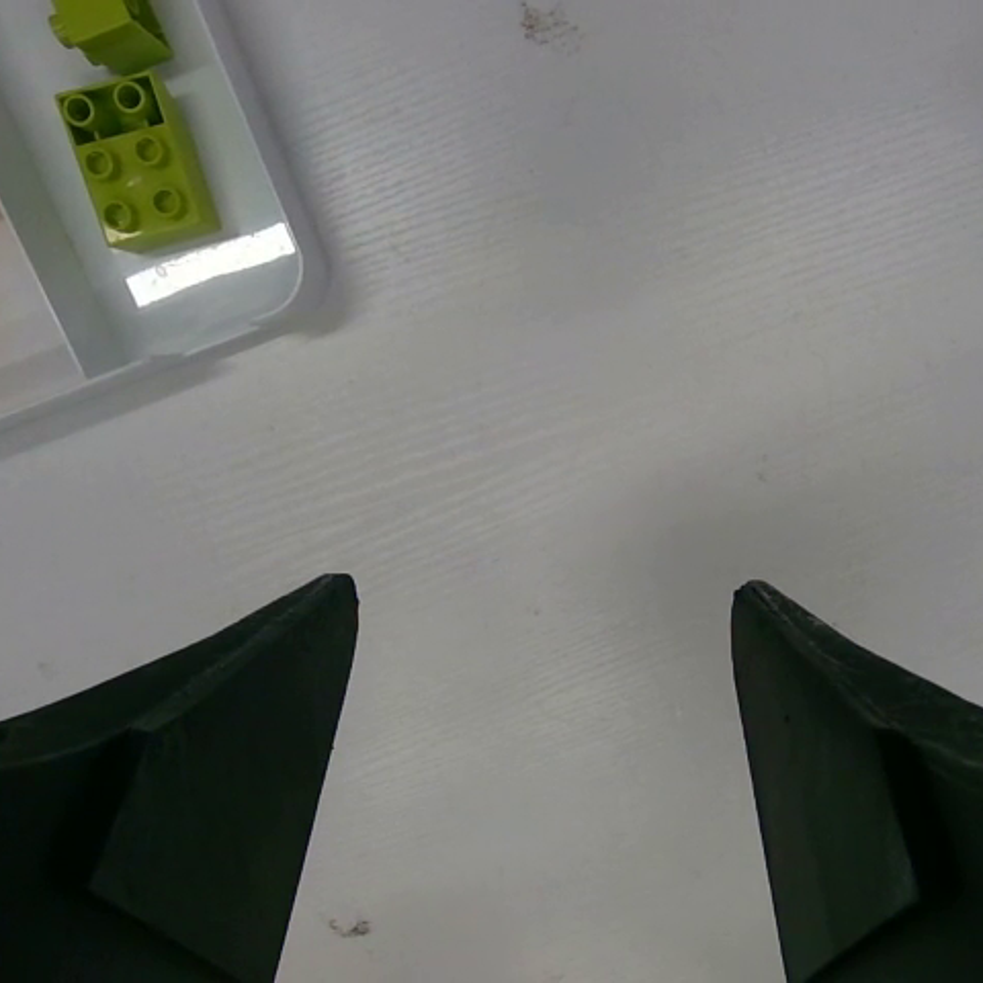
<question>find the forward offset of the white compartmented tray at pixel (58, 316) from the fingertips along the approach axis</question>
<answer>~118 mm</answer>
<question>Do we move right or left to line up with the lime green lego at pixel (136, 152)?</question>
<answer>left</answer>
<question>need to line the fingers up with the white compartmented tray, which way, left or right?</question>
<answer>left</answer>
